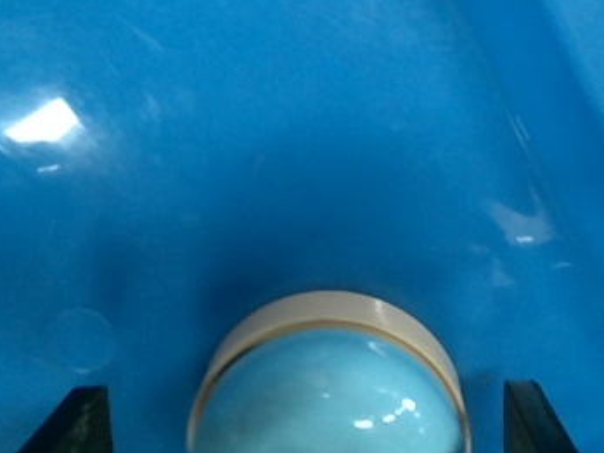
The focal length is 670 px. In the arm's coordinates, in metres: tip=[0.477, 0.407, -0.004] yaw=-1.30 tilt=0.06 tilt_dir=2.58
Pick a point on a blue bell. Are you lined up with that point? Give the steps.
Blue bell: at (329, 421)
Spot straight below the gripper: (307, 396)
Gap right in the picture ≈ 0.008 m
Gap up in the picture ≈ 0.015 m (as if seen from straight overhead; perspective puts the point's pixel below the landing spot)
Picture right, in the arm's axes = (cos(yaw), sin(yaw)) = (cos(-1.30), sin(-1.30)) = (0.267, -0.964)
Picture up, in the arm's axes = (-sin(yaw), cos(yaw)) = (0.964, 0.267)
Move = gap right × picture right + gap up × picture up = 0.008 × (0.267, -0.964) + 0.015 × (0.964, 0.267) = (0.017, -0.004) m
New position = tip + move = (0.477, 0.407) + (0.017, -0.004) = (0.494, 0.403) m
Length of the move = √(0.017² + (-0.004)²) = 0.017 m
Lined up (within 0.02 m)? 0.017 < 0.02, so yes
